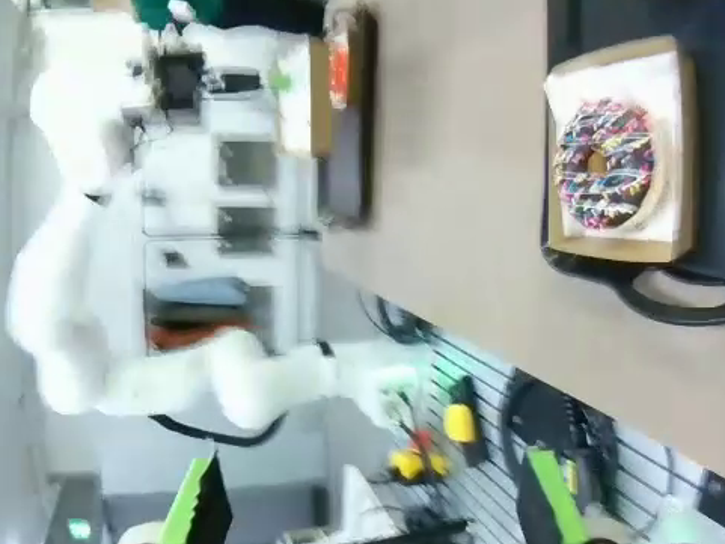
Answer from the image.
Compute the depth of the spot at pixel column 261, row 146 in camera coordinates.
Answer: 165.1 inches.
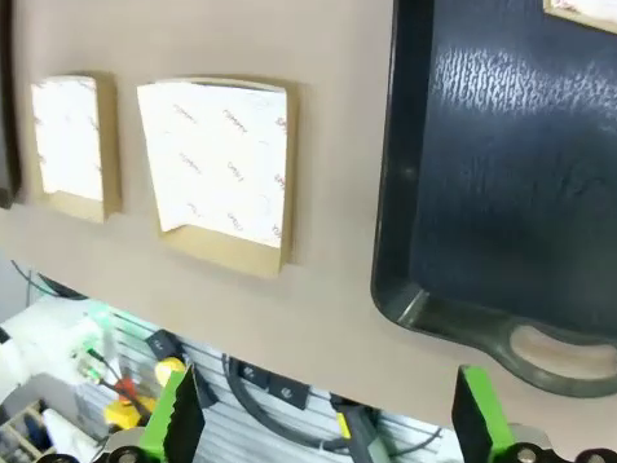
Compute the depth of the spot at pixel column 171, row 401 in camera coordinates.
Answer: 4.6 inches.
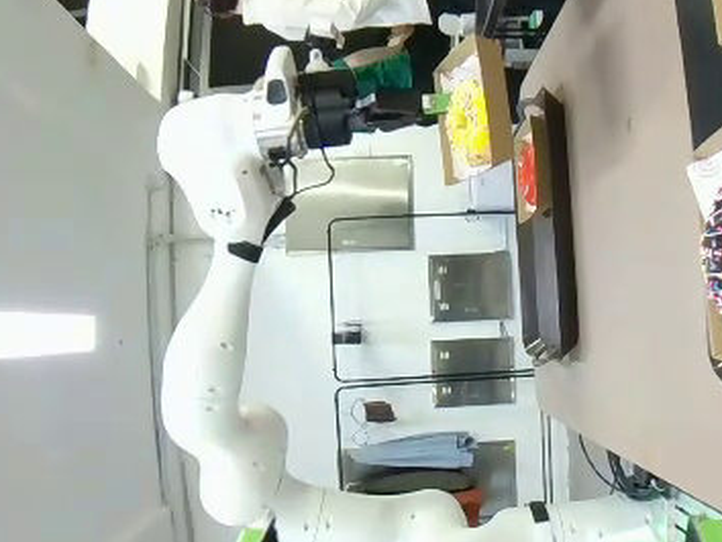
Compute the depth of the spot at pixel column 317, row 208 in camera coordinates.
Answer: 177.8 inches.
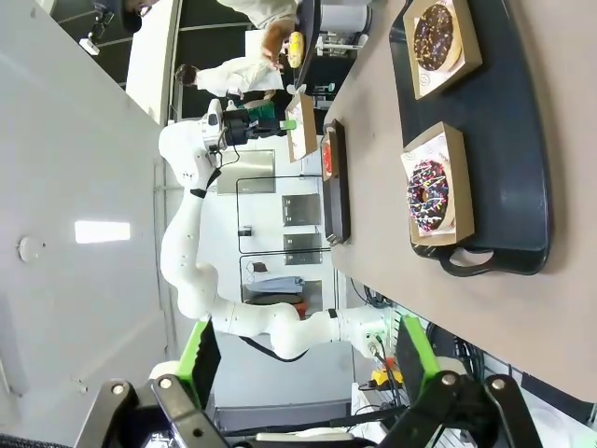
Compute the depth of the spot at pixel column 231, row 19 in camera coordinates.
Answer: 179.1 inches.
